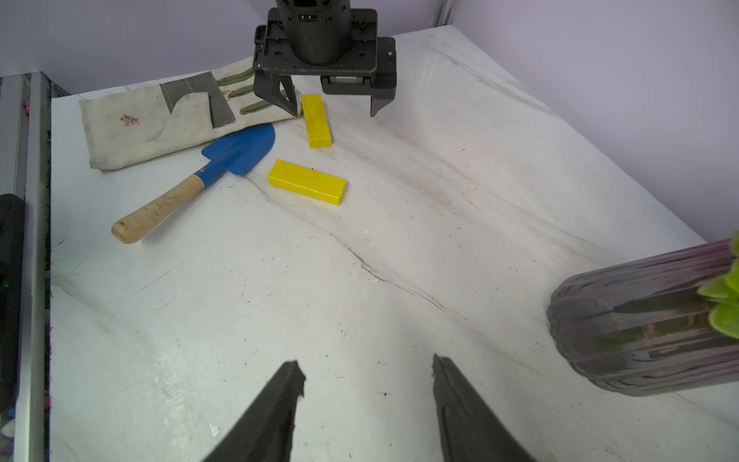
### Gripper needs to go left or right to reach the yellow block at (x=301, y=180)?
Left.

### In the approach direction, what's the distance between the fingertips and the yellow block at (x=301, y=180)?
24.5 centimeters.

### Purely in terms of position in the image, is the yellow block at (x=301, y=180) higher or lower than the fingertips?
Higher.

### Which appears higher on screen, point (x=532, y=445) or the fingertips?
The fingertips.

